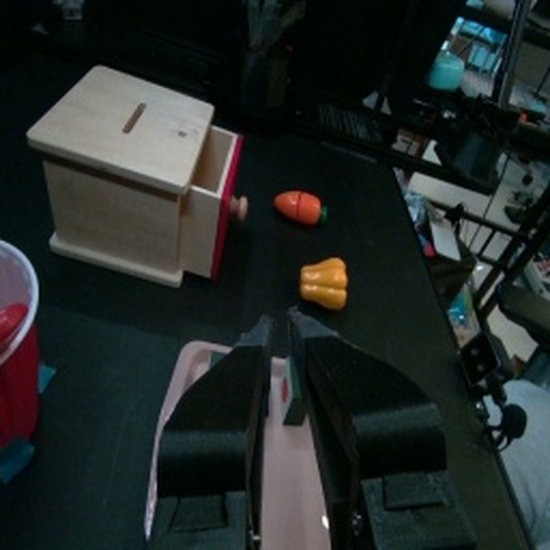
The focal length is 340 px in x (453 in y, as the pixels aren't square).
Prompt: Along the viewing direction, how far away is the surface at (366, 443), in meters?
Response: 0.071m

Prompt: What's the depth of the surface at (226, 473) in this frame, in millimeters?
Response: 69mm

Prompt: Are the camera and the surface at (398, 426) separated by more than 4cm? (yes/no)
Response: Yes

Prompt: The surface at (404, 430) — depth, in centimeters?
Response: 7.2cm

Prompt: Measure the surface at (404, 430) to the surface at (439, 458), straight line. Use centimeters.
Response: 0.9cm

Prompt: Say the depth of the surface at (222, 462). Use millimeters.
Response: 69mm

